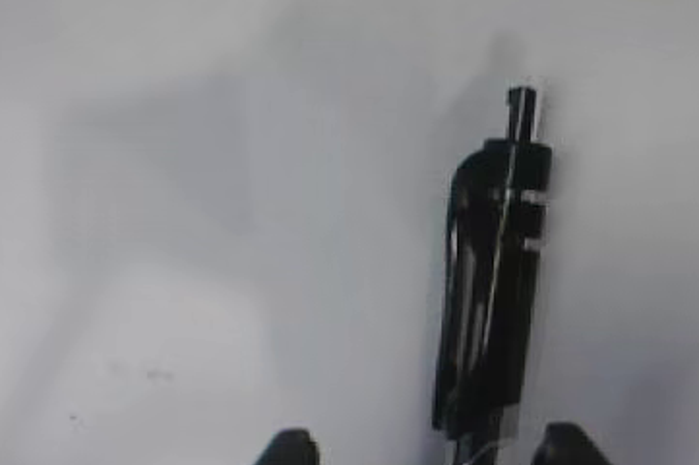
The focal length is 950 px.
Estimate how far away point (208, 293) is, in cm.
16.1
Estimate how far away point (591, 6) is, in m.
0.162
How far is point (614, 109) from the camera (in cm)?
16.3
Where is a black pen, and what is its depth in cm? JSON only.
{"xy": [496, 206], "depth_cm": 15.4}
